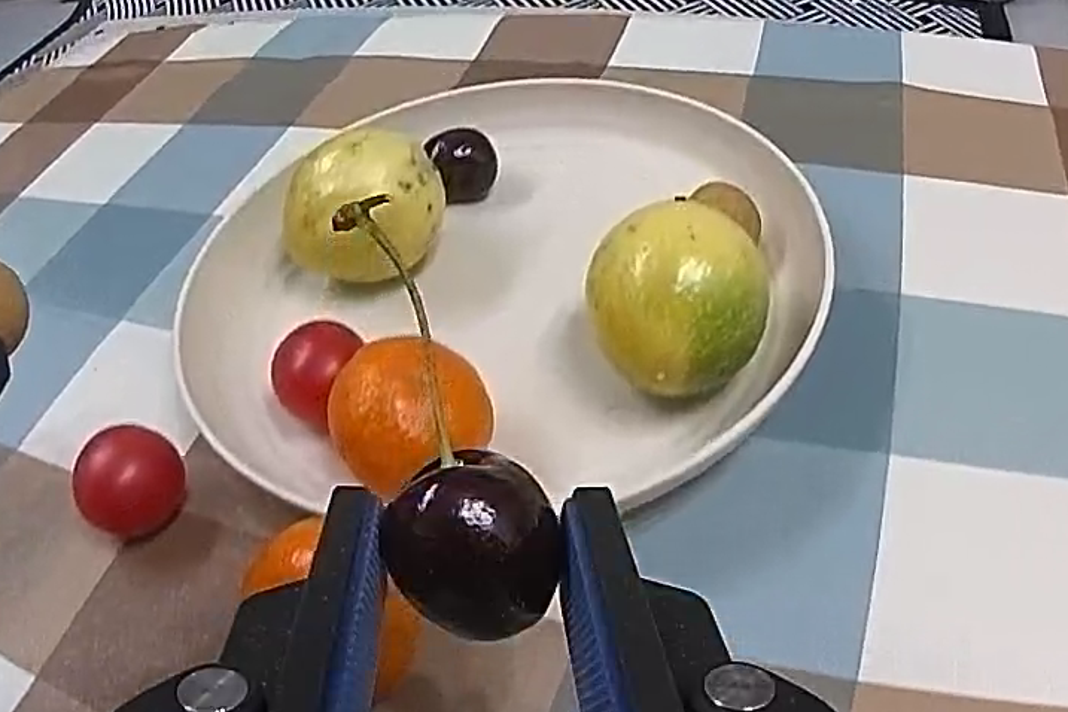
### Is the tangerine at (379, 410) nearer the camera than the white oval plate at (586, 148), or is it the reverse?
The tangerine.

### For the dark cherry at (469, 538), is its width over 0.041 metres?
No.

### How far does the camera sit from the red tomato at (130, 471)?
~23.0 centimetres.

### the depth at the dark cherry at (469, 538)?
~10.9 centimetres.

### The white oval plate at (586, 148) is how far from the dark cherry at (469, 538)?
~24.0 centimetres.

